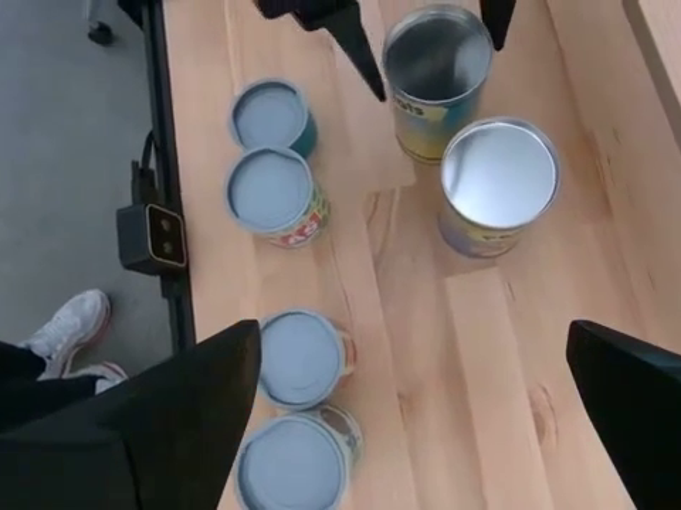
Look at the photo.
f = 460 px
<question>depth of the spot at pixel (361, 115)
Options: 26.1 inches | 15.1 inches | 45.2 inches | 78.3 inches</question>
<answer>15.1 inches</answer>
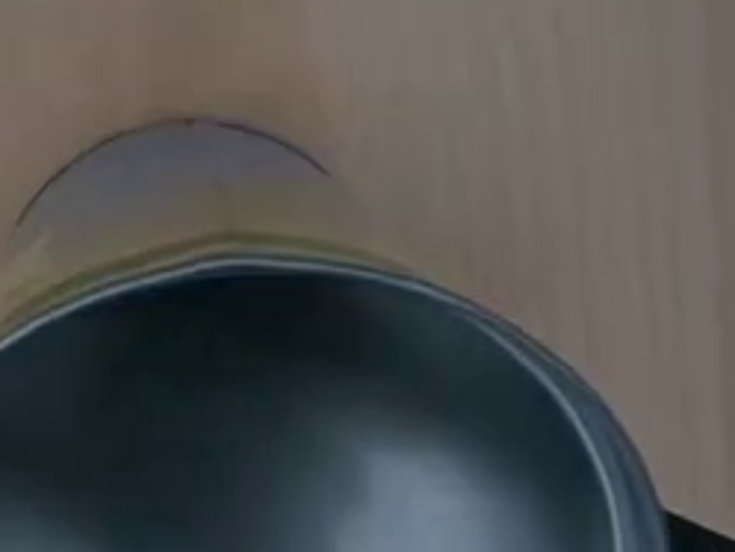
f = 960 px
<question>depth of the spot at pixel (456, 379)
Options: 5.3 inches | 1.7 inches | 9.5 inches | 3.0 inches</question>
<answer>3.0 inches</answer>
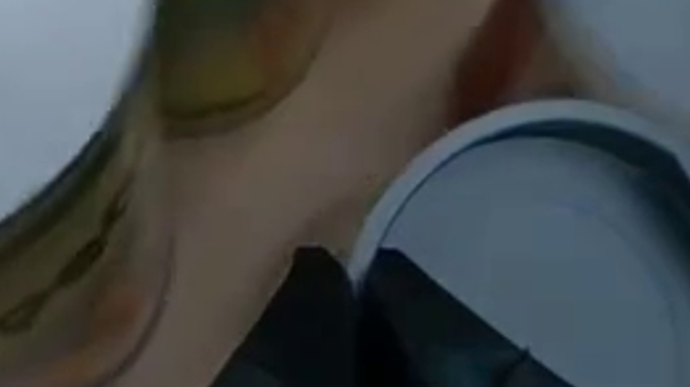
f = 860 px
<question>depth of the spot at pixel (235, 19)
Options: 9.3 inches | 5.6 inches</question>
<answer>5.6 inches</answer>
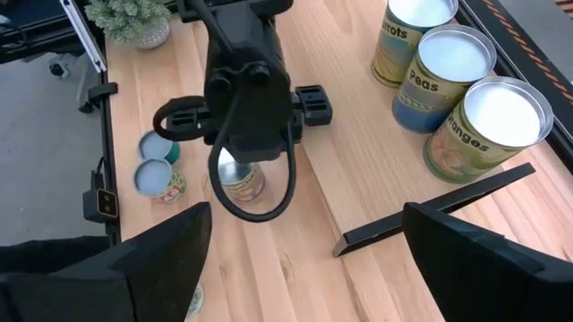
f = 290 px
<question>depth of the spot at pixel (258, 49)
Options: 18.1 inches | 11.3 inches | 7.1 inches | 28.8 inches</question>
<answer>7.1 inches</answer>
